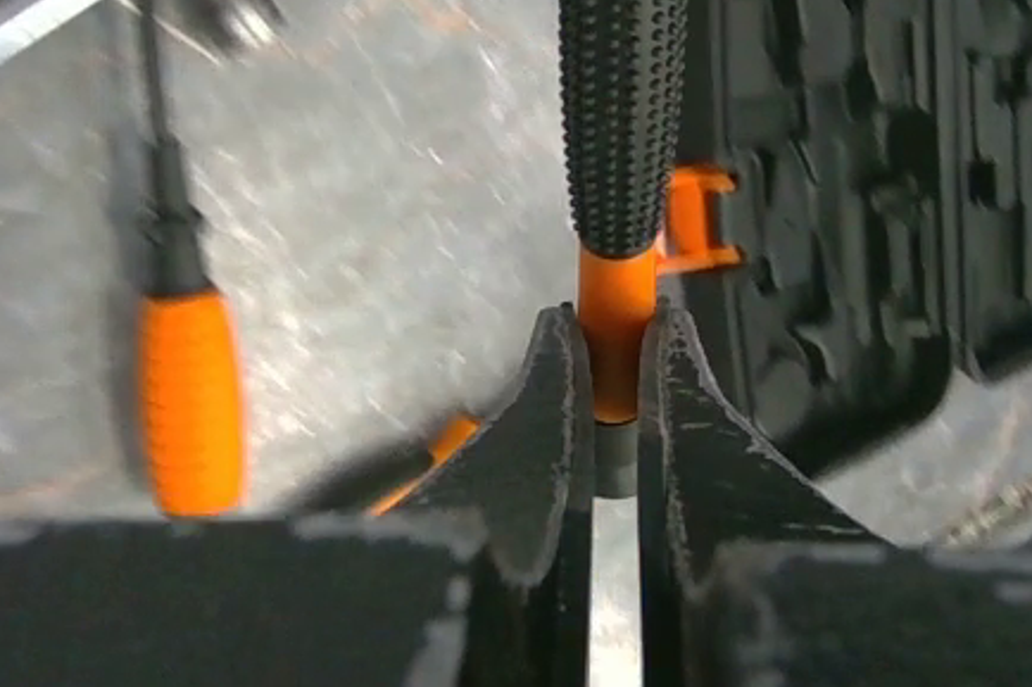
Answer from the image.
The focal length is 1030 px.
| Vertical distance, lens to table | 30.8 centimetres. |
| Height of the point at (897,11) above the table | 2.6 centimetres. |
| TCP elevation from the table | 19.3 centimetres. |
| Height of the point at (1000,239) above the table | 1.7 centimetres. |
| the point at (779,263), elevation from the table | 2.1 centimetres. |
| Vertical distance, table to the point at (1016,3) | 1.8 centimetres. |
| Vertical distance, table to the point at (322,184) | 0.0 centimetres. |
